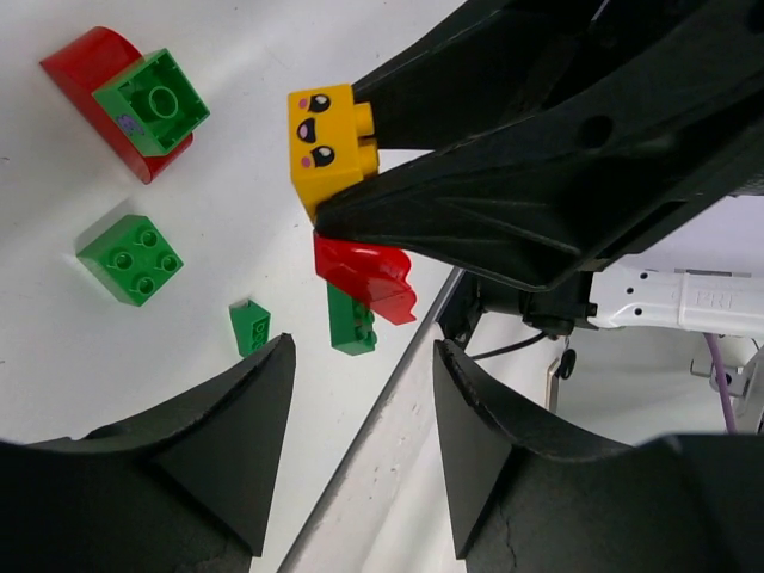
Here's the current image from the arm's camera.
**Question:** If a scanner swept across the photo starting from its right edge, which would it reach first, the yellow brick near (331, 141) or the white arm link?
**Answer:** The white arm link

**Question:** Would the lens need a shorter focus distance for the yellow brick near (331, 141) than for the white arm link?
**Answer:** Yes

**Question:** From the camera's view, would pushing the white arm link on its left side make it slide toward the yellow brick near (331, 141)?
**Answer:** No

